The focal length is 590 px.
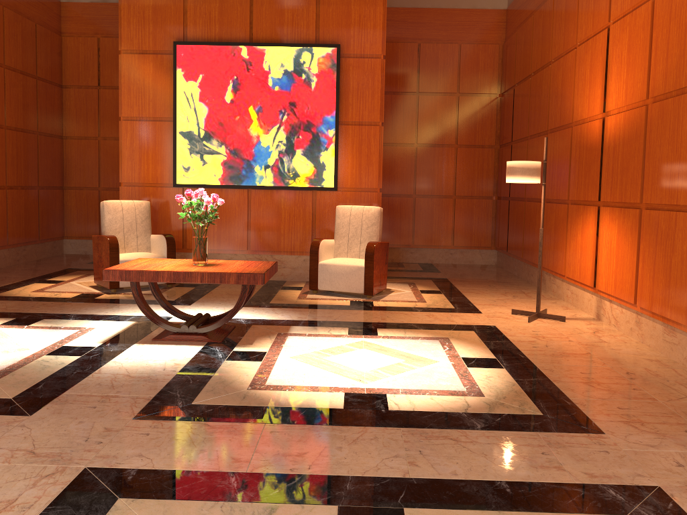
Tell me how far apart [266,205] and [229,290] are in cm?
125

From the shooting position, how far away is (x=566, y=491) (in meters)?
2.29

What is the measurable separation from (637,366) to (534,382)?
909 mm

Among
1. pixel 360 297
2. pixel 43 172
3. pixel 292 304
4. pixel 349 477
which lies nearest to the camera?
pixel 349 477

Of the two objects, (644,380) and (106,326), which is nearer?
(644,380)

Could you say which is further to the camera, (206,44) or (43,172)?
(43,172)

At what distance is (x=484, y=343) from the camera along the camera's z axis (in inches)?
178

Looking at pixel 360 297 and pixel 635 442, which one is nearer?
pixel 635 442

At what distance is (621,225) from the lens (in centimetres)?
495

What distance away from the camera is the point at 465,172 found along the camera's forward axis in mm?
9363

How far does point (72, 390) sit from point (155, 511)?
1.47m

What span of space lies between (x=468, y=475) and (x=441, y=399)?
2.90 ft

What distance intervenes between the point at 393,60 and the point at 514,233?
3304 millimetres

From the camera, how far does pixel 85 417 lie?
2915mm

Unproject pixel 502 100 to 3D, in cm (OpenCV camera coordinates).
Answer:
(245, -206, 915)

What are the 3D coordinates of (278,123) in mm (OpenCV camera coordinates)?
(-786, -1331, 7147)

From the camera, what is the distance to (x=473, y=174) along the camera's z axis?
9.37 metres

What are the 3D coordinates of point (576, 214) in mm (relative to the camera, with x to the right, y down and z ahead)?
(2341, -189, 5969)

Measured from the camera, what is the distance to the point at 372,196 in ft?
23.8

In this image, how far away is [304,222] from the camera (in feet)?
23.9

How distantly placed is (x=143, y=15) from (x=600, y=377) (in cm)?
635

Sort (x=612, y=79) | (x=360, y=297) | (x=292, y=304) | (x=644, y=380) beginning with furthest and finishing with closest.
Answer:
1. (x=360, y=297)
2. (x=292, y=304)
3. (x=612, y=79)
4. (x=644, y=380)

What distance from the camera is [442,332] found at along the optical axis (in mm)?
4856
